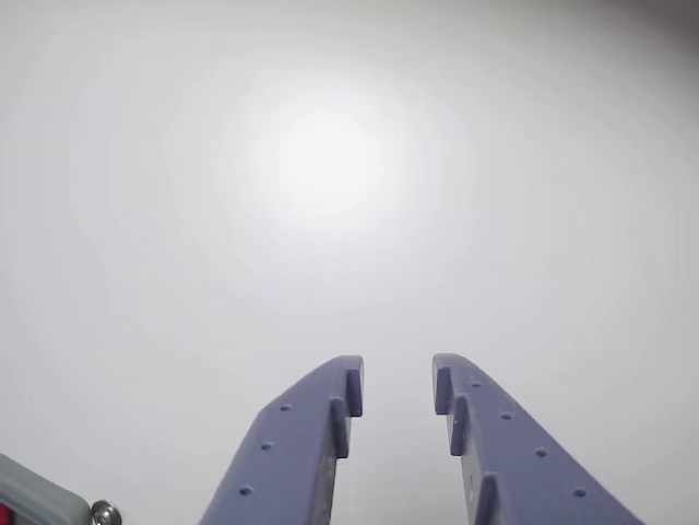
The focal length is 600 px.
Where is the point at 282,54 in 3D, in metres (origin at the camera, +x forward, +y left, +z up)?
(0.303, 0.060, 0.111)

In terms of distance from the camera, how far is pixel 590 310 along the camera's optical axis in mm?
299

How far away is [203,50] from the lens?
302mm

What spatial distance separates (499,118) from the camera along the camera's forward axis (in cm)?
30.5

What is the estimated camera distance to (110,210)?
29.3 centimetres

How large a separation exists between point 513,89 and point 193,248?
188 mm

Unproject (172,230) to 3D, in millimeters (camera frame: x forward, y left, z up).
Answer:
(294, 115, 15)

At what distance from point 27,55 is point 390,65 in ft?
0.795

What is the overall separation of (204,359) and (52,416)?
10.9cm

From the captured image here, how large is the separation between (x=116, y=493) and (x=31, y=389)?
79 millimetres

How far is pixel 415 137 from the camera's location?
0.302 meters

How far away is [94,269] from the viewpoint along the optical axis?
0.953 ft

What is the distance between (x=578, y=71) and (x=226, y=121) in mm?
195

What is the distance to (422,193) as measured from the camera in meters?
0.300

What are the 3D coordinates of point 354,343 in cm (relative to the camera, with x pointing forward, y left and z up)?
(29.4, 1.9, -4.2)

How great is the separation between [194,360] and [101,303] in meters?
0.063

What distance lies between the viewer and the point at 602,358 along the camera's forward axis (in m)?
0.297

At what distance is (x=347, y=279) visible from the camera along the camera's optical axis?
296mm
